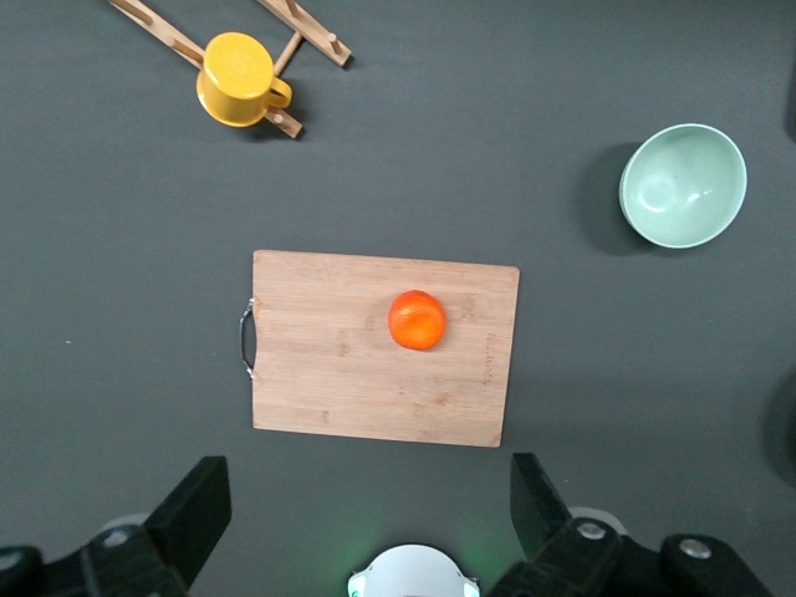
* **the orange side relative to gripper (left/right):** right
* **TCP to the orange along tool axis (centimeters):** 38.2
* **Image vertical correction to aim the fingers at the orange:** up
